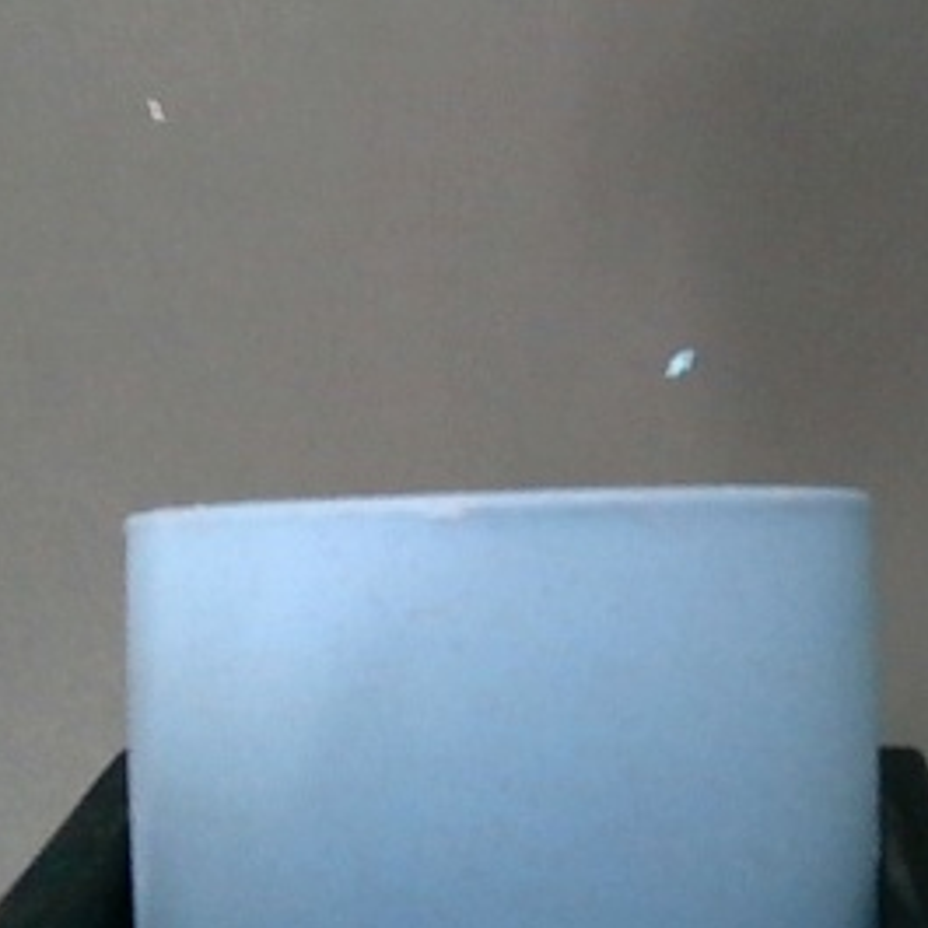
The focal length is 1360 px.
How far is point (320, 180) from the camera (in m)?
0.347
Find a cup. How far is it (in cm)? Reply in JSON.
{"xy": [509, 768], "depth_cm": 10.5}
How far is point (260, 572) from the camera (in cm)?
11.2
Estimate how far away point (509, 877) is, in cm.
10.5
